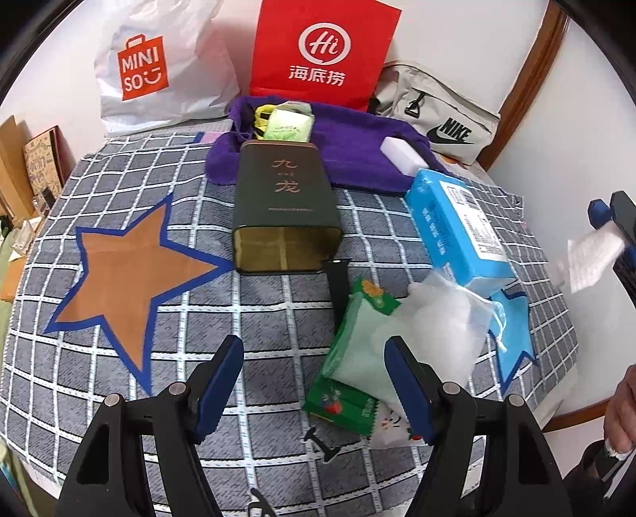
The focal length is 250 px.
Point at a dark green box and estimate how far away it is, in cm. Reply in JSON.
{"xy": [286, 225], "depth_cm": 15.8}
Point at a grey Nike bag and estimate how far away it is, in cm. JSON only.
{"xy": [458, 128], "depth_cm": 39.3}
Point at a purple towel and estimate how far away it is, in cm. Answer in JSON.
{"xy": [348, 137], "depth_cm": 36.5}
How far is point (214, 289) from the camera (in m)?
0.186
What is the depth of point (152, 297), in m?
0.168
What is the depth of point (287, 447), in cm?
13.7
